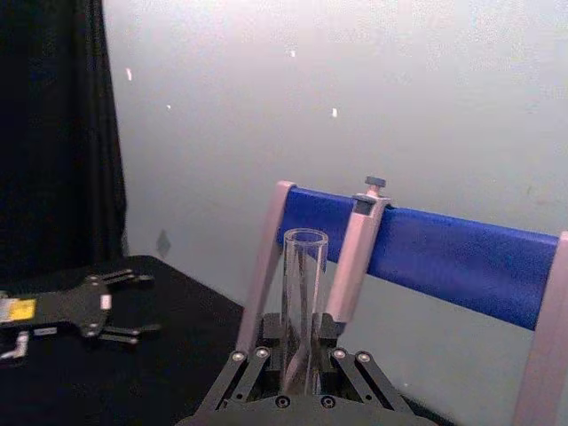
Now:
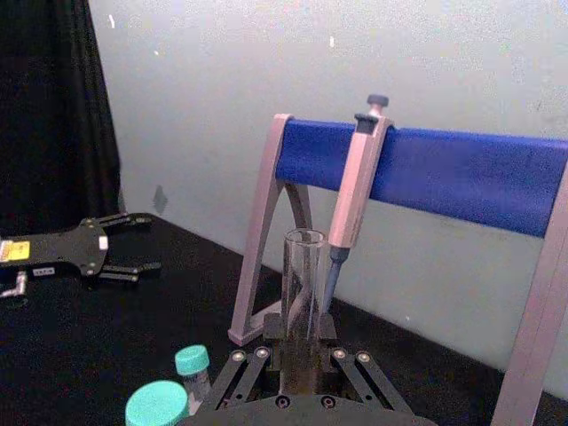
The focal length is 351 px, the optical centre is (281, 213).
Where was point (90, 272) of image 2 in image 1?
[90, 333]
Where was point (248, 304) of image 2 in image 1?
hidden
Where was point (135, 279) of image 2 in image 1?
[134, 341]
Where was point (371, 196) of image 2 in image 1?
[369, 271]
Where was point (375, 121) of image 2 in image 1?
[373, 202]
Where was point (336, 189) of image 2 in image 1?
[335, 261]
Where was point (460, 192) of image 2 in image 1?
[454, 276]
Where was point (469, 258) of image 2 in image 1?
[467, 329]
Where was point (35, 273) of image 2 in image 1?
[36, 333]
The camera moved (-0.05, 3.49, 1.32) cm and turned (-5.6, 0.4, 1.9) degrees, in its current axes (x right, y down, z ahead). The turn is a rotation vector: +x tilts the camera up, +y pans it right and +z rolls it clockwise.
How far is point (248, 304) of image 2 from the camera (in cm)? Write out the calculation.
Same point in image 1: hidden, so can't triangulate
Depth by eye: about 42.2 cm
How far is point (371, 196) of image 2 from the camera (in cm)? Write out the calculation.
Same point in image 1: (369, 271)
Lens distortion: small
With the camera's turn undone = (369, 271) rotated by (5.6, -0.4, -1.9) degrees = (367, 233)
Parallax in y = 233 - 196 = 37 px
Pixels from centre = 233 - 213 = 20 px
Depth = (focal length * move down - pixels from centre * move ahead) / parallax = (351 * 3.49 - 20 * 1.32) / 37 = (1224.99 - 26.4) / 37 = 1198.59 / 37 = 32.4 cm
